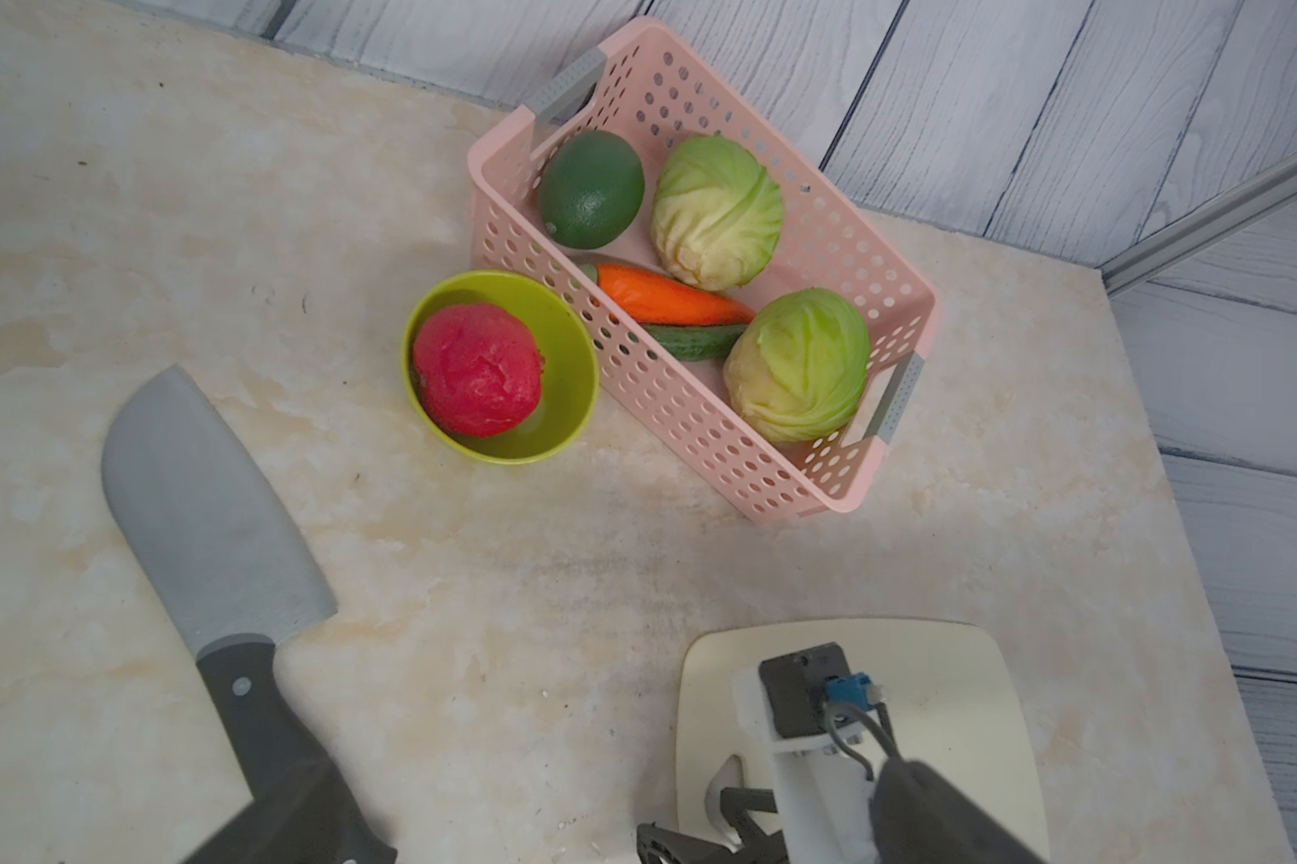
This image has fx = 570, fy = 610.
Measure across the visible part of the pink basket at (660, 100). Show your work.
Actual size ≈ 29.4 cm
Opposite edges: (526, 103), (887, 448)
Apparent size = √((887 - 526)² + (448 - 103)²) = 499 px
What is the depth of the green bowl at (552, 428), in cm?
31.3
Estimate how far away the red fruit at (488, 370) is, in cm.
29.9
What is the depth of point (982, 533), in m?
0.479
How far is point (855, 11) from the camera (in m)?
0.415
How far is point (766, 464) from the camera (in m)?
0.339
